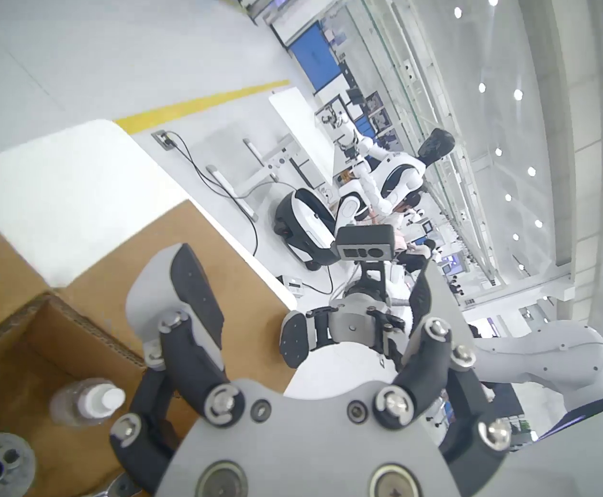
**Question:** Where along the depth axis is pixel column 271, row 27, counting from the camera (m)? Tell me briefly.
**Answer:** Somewhere near 4.7 m.

**Question:** Assess if pixel column 518, row 29 is at a larger distance from the camera than pixel column 138, row 325. Return a boolean.
**Answer:** True

**Question:** Give me the direct distance from pixel column 252, row 390 to pixel column 478, row 246. Report lengths in m. Tell me briefly.
**Answer:** Around 7.8 m, point to point.

**Question:** Is pixel column 107, row 189 at less than 0.5 m from the camera? Return a boolean.
**Answer:** True

